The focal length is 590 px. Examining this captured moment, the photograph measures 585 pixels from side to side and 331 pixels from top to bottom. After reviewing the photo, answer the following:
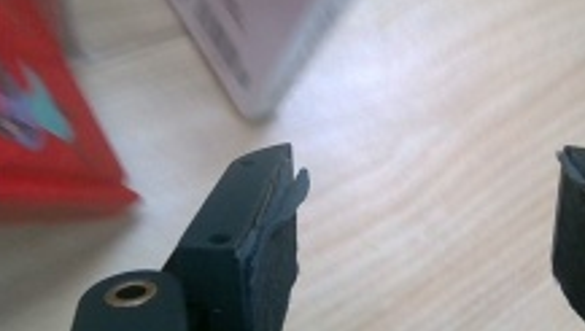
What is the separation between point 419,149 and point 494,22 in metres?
0.08

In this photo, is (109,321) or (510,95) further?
(510,95)

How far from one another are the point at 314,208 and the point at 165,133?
57mm

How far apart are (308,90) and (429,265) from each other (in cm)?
8.1

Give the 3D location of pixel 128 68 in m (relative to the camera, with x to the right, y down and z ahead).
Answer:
(-0.055, -0.033, 0.209)

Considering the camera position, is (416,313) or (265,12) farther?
(416,313)

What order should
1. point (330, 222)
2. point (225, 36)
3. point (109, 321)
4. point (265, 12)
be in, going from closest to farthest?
point (109, 321), point (265, 12), point (225, 36), point (330, 222)

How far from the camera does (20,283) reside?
182 mm

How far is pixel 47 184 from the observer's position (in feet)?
0.47

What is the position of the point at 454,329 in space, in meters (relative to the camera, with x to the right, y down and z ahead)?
(0.060, 0.061, 0.211)

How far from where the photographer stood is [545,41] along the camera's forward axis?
264mm

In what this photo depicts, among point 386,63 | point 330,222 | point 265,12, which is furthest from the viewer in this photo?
point 386,63

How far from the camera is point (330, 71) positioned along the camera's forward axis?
0.752 feet

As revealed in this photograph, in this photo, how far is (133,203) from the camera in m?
0.19

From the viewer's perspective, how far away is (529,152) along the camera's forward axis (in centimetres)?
24.4

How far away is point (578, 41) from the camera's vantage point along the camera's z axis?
0.885ft

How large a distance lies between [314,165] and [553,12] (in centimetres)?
15.0

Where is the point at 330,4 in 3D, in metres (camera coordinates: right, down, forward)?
(0.010, -0.040, 0.144)

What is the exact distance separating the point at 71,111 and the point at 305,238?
85 mm

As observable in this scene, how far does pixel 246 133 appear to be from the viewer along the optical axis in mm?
213

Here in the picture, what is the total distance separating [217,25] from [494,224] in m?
0.13

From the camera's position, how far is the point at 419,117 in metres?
0.23

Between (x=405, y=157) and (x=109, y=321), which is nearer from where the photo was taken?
(x=109, y=321)
